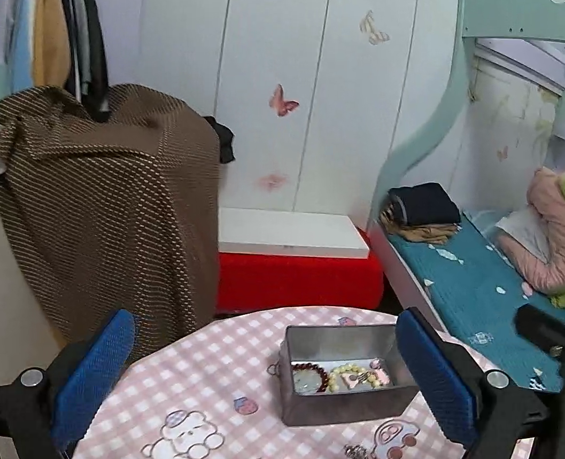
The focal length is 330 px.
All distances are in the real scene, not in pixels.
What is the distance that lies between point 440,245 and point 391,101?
66.2cm

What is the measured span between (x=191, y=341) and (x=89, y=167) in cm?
43.7

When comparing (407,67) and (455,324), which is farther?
(407,67)

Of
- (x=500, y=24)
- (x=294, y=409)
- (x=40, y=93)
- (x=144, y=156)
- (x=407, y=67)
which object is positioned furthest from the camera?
(x=407, y=67)

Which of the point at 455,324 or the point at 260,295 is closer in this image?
the point at 455,324

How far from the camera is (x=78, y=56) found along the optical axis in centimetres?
84.0

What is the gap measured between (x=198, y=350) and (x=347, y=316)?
0.739ft

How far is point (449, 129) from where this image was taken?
137.5 centimetres

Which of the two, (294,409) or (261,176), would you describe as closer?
(294,409)

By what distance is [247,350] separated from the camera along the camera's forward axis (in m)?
0.397

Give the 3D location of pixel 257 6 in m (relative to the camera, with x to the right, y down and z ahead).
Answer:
(-0.089, -0.880, 1.079)

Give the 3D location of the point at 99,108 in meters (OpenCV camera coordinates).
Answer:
(-0.673, -0.444, 1.021)

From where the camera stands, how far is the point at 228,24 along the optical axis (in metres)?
1.103

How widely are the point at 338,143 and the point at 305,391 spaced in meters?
1.207

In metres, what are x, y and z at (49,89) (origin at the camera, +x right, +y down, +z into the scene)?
(-0.655, -0.392, 0.693)

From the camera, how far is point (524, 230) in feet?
3.918

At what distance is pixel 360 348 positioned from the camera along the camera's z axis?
1.261 ft

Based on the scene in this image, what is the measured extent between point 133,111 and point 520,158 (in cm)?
195.2

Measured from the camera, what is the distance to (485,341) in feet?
2.679

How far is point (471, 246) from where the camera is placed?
4.379ft

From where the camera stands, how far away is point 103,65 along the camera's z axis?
3.191ft

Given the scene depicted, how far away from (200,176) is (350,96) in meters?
0.805

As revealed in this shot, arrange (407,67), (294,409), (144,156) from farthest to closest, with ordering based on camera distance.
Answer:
(407,67) → (144,156) → (294,409)
